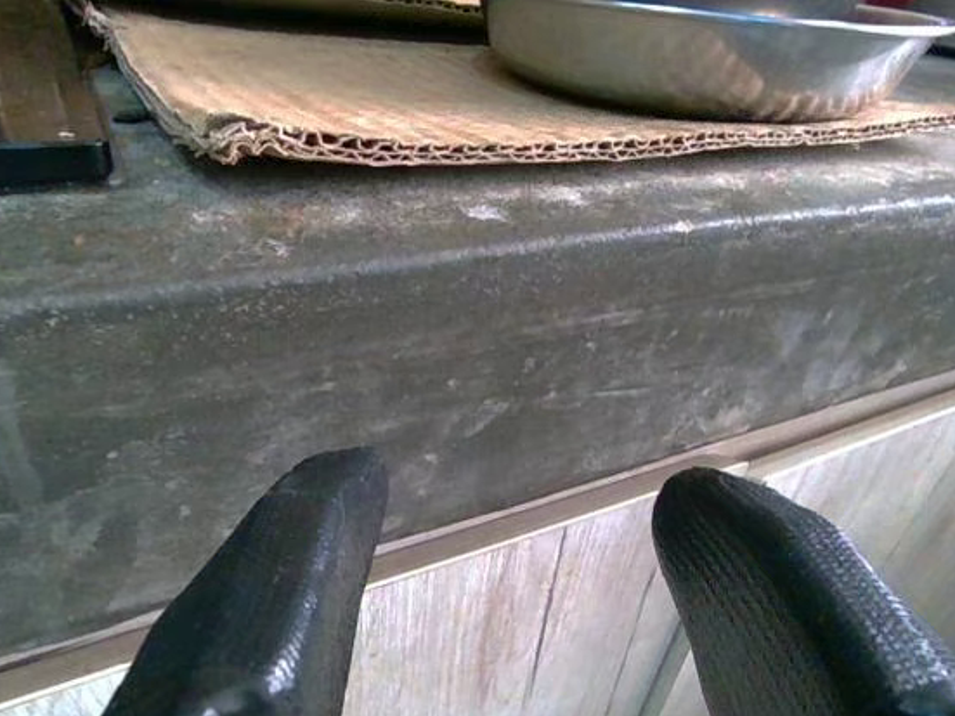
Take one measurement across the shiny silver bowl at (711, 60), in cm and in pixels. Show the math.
Real size ≈ 13.2 cm
Opposite edges: (498, 54), (911, 67)
Size in the image = √((911 − 498)² + (67 − 54)²) = 413 px
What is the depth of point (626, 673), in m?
0.305
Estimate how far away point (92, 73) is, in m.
0.208
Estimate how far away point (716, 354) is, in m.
0.196
